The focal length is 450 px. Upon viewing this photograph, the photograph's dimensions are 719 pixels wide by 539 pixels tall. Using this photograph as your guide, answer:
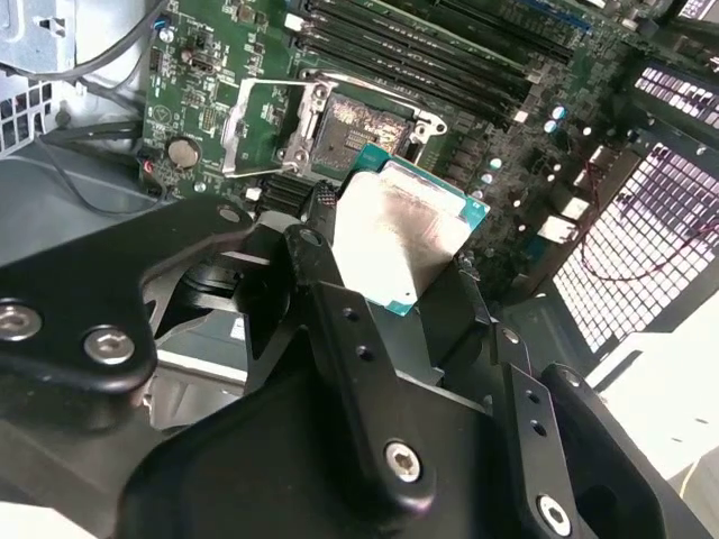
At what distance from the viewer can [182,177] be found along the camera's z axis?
32.6 cm

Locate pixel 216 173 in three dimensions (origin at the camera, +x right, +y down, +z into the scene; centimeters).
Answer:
(-10.2, -6.8, 32.3)

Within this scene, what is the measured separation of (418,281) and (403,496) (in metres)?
0.10

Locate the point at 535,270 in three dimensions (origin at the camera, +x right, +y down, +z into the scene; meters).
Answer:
(0.137, 0.002, 0.344)

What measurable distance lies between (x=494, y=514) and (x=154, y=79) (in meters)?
0.31

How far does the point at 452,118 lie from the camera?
0.30m

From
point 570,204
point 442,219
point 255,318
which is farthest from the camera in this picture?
point 570,204

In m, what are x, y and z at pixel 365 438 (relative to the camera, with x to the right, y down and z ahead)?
(0.001, 0.024, 0.062)

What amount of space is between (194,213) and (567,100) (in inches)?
10.81

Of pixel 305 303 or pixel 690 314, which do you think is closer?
pixel 305 303

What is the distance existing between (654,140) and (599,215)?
5.4 centimetres

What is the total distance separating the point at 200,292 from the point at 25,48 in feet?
0.61

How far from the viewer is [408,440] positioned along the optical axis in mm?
65

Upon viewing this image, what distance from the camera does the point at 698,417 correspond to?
47.6cm

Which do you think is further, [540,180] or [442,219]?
[540,180]

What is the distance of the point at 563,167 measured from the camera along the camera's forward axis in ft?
1.02

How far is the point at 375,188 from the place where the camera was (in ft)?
0.44

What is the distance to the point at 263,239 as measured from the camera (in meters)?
0.11

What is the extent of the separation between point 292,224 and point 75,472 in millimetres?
84

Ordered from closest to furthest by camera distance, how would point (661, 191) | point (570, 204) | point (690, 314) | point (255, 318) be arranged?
point (255, 318)
point (690, 314)
point (661, 191)
point (570, 204)

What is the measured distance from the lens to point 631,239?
0.26 m

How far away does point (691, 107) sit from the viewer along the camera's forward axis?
222 millimetres

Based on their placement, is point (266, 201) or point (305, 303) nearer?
point (305, 303)
